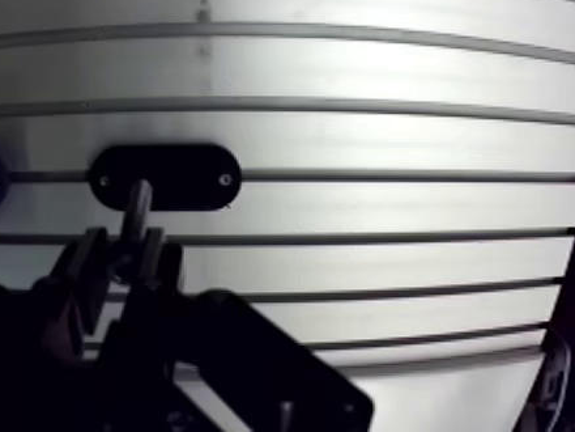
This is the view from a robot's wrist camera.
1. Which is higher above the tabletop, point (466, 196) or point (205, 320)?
Point (205, 320) is higher.
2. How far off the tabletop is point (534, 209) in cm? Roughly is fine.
Its height is 0 cm.
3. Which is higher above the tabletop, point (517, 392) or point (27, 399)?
It's point (27, 399).
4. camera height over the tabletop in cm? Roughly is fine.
The camera is at 33 cm.
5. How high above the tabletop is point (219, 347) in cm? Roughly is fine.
Its height is 23 cm.
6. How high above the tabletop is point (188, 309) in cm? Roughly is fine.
Its height is 22 cm.
